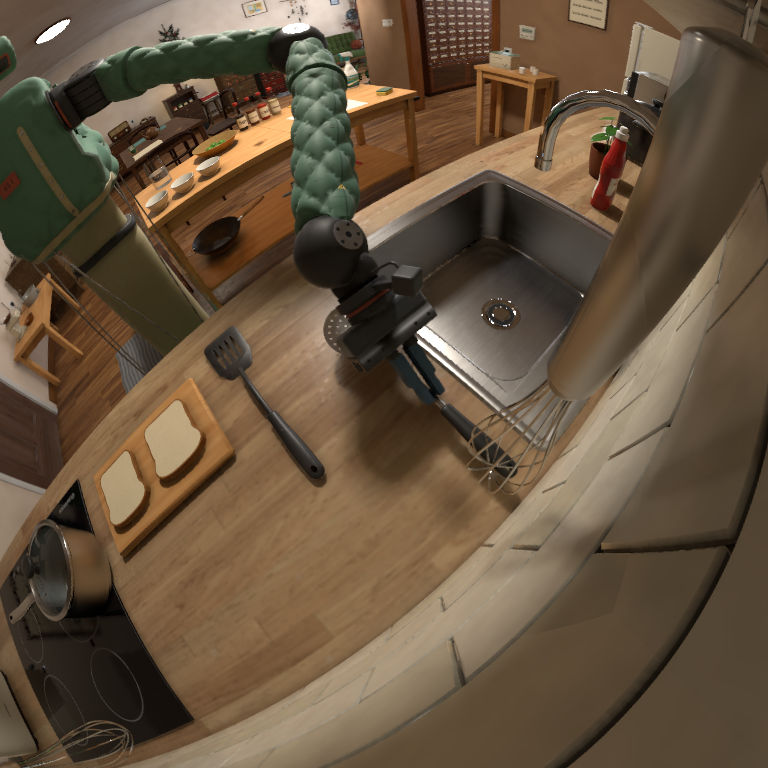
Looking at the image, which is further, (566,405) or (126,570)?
(126,570)

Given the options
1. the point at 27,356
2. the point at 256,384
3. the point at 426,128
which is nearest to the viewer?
the point at 256,384

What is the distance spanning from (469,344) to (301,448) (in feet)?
1.394

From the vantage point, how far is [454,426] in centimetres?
40.8

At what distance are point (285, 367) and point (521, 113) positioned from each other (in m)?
3.270

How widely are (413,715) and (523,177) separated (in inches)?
38.19

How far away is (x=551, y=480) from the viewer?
322 mm

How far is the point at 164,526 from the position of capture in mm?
426

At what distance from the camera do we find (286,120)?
55.06 inches

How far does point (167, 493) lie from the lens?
434mm

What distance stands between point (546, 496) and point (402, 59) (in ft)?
14.046

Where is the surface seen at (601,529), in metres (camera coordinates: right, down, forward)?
(0.093, 0.062, 0.115)

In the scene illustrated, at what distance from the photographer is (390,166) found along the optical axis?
1864 mm

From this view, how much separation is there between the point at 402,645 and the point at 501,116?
141.75 inches

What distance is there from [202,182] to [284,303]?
3.727ft

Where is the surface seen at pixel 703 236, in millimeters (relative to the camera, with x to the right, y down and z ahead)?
(56, -26, 36)

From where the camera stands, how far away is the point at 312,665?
1.062ft

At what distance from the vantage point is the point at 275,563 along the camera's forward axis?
392mm

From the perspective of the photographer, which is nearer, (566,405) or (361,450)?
(566,405)

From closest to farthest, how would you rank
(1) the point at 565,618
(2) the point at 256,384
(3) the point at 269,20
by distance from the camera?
(1) the point at 565,618
(2) the point at 256,384
(3) the point at 269,20

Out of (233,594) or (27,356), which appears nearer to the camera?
(233,594)

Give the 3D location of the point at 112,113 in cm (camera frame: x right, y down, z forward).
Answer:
(-442.2, -440.6, 292.4)

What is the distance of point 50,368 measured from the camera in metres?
1.900
